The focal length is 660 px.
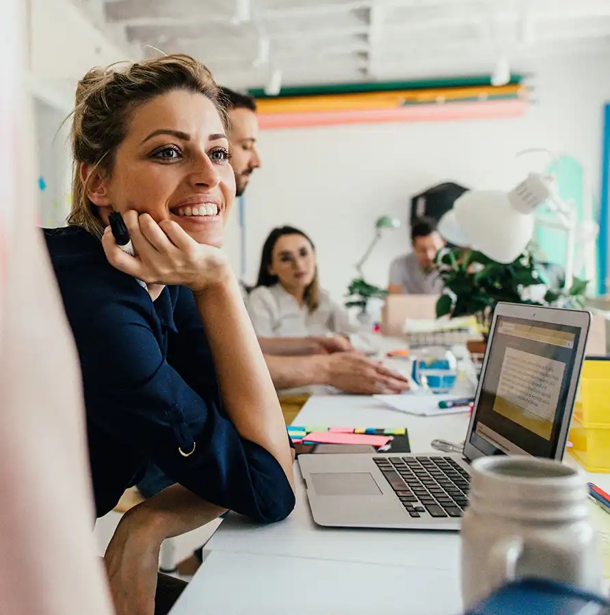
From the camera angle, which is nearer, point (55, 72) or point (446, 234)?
point (446, 234)

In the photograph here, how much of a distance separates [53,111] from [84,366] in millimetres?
3973

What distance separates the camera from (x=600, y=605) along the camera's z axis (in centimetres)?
41

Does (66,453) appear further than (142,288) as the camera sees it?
No

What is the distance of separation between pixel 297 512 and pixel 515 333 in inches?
18.1

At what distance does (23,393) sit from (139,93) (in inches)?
36.7

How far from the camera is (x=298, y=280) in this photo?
3.46 m

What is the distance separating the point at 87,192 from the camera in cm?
117

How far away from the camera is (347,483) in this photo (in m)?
0.99

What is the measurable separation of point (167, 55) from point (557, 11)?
14.8ft

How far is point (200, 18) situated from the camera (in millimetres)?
4707

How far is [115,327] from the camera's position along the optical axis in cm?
88

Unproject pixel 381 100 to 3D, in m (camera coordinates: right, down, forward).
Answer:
(0.74, -2.00, 6.45)

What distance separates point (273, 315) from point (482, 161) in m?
3.97

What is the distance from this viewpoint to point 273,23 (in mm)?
5098

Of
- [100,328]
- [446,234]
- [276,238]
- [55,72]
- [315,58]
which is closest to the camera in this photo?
[100,328]

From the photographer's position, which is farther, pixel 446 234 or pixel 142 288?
pixel 446 234

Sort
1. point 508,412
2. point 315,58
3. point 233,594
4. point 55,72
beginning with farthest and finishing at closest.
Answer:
point 315,58, point 55,72, point 508,412, point 233,594

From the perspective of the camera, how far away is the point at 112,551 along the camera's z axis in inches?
34.4

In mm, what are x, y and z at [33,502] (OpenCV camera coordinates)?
(-114, 82, 278)

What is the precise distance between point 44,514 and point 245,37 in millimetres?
5585

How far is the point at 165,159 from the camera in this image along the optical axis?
3.64ft

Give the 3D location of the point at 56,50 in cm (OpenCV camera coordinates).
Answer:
(-157, -162, 420)
